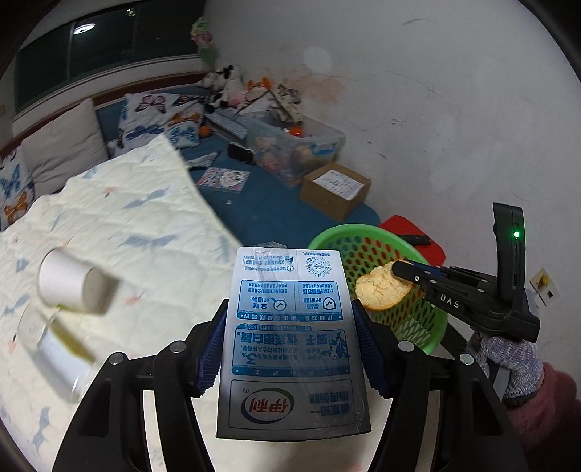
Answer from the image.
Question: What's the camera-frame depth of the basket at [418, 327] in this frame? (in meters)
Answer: Approximately 0.351 meters

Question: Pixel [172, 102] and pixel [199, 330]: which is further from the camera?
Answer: Pixel [172, 102]

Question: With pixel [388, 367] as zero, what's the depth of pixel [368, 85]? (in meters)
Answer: Approximately 0.658 meters

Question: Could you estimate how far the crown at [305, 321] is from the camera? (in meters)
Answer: Crown not visible

